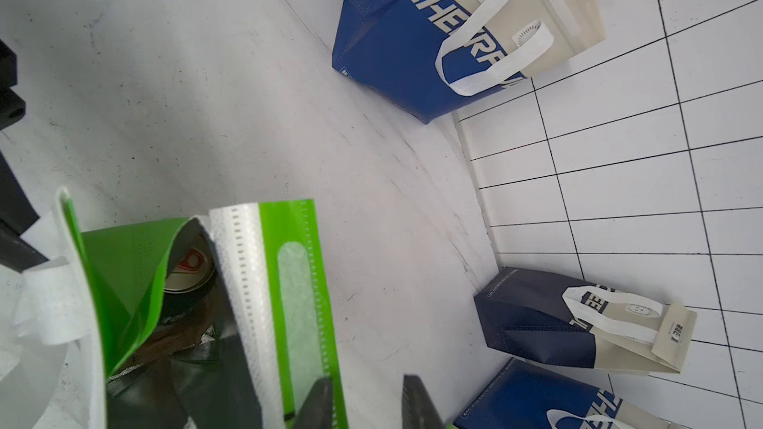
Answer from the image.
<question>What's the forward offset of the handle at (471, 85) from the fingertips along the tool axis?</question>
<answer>0.376 meters.</answer>
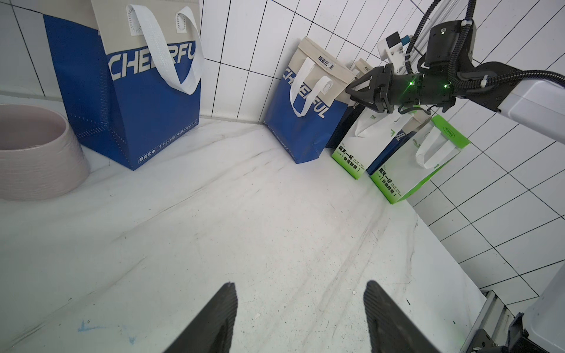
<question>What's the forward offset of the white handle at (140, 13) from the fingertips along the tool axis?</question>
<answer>0.257 meters.</answer>
